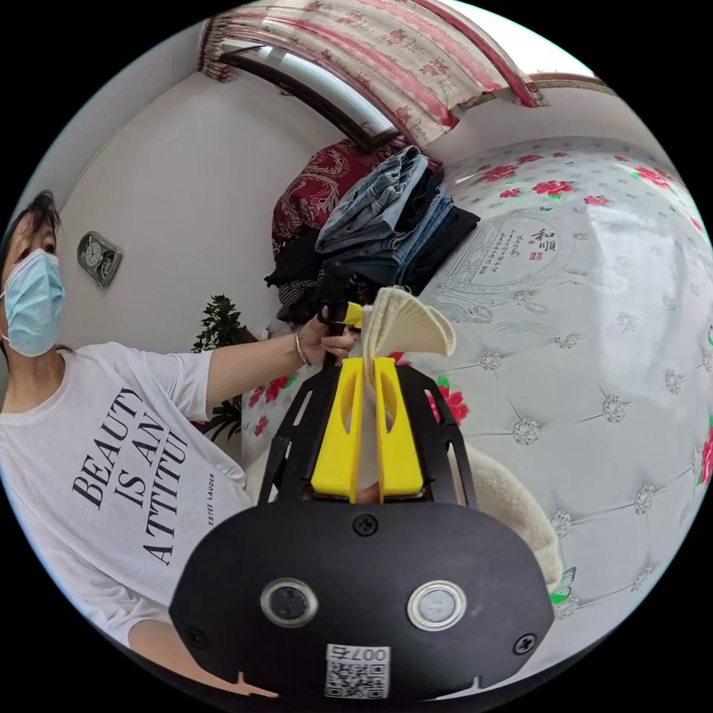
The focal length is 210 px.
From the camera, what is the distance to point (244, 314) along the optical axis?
1296mm

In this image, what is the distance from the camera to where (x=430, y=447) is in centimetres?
6.9

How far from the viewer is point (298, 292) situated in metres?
0.709

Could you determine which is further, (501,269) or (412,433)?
(501,269)

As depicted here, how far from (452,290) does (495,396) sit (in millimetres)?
252

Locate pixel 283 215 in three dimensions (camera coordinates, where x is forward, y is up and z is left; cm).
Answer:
(96.8, 84.9, 43.6)

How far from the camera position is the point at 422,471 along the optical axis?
0.206 ft

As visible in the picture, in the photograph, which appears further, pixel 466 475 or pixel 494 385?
pixel 494 385

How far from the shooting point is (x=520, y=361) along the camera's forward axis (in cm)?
23.1

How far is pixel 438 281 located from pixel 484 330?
0.659 ft

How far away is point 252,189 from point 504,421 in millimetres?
1744

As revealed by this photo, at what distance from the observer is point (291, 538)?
1.60 inches

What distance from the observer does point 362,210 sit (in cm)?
36.7

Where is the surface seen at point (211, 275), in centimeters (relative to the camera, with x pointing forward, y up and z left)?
(111.8, 59.4, 99.5)

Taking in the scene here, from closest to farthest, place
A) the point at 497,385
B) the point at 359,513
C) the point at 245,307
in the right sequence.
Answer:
the point at 359,513 < the point at 497,385 < the point at 245,307

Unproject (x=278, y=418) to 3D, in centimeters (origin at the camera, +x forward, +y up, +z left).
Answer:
(59.2, -16.5, 24.5)

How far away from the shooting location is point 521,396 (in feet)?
0.686

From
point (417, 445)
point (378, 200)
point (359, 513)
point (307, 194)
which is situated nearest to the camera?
point (359, 513)

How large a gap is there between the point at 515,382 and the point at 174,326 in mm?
1769

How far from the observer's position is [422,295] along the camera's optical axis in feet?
1.491

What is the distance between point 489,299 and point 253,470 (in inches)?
27.46

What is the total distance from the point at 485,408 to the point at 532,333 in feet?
0.427

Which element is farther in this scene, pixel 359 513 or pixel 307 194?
pixel 307 194
